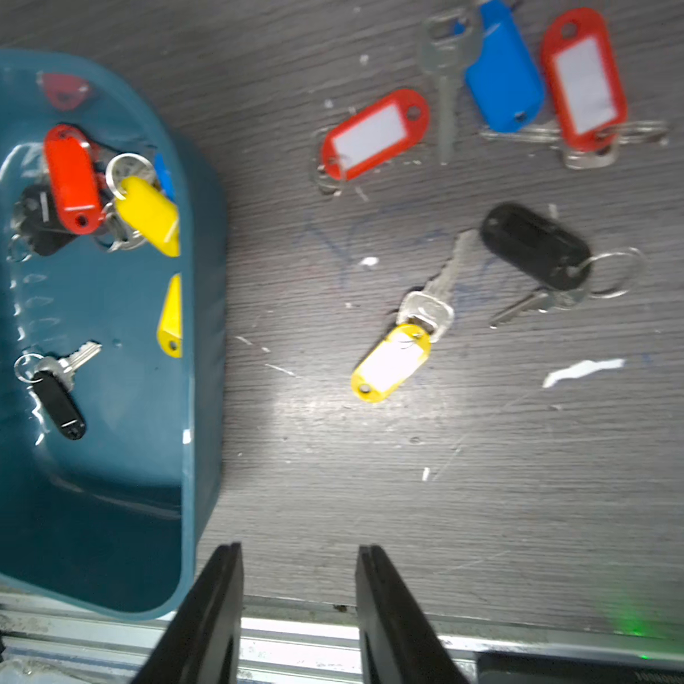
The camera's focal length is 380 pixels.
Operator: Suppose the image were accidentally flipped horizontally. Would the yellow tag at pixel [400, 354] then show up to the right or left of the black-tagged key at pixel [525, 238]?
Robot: right
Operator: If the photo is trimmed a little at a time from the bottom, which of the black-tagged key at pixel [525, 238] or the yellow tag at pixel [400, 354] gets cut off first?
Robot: the yellow tag
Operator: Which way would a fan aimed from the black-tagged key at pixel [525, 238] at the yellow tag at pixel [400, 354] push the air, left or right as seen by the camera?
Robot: left
